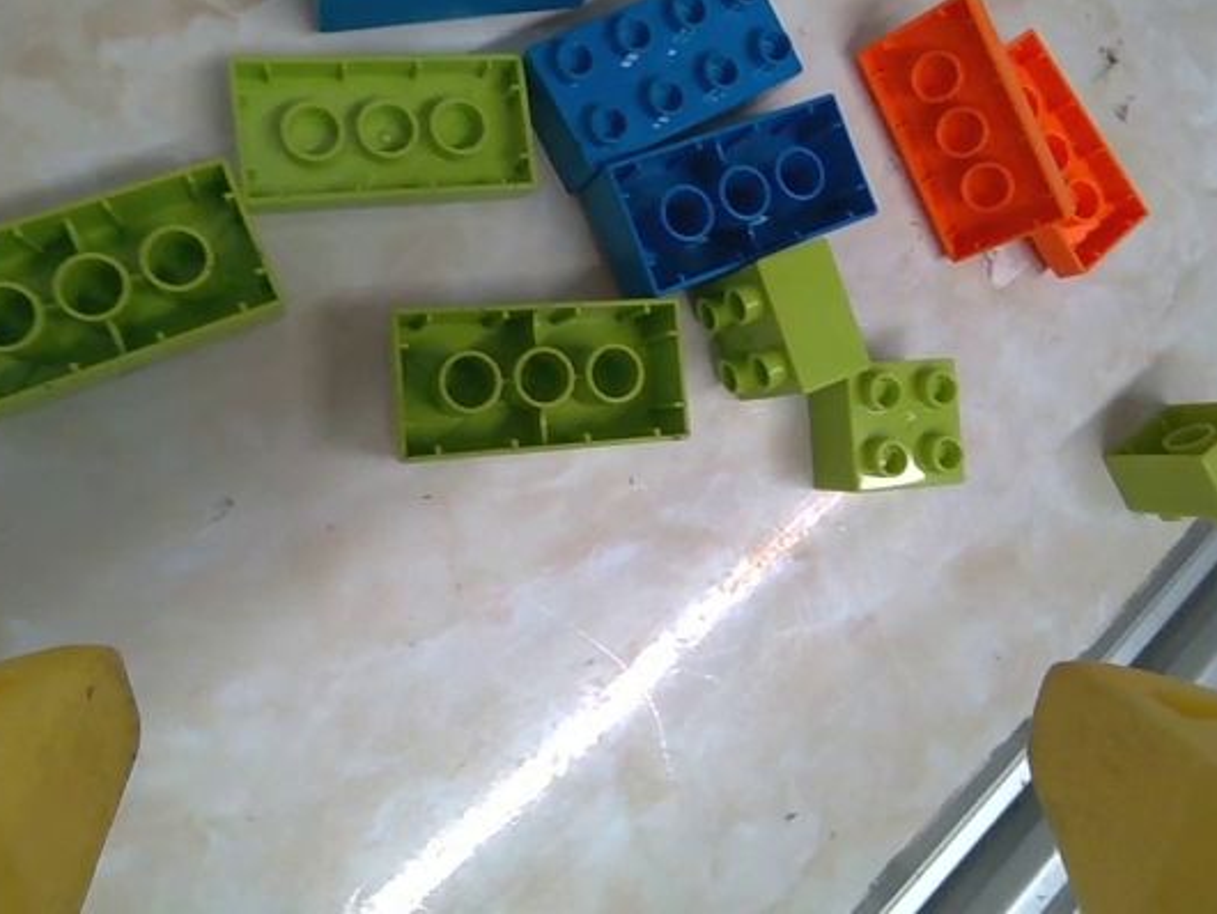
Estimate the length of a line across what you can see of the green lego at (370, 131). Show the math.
Actual span: about 6.3 cm
Edges: (238, 135), (530, 128)
Apparent span = sqrt((530 - 238)^2 + (135 - 128)^2) = 292 px
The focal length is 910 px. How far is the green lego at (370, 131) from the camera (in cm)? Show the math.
Depth = focal length * actual span / apparent span = 910 * 6.3 / 292 = 19.6 cm
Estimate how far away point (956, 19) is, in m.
0.226
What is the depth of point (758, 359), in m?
0.203
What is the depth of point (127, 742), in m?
0.093
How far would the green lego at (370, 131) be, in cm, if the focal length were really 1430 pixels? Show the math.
Depth = focal length * actual span / apparent span = 1430 * 6.3 / 292 = 30.9 cm
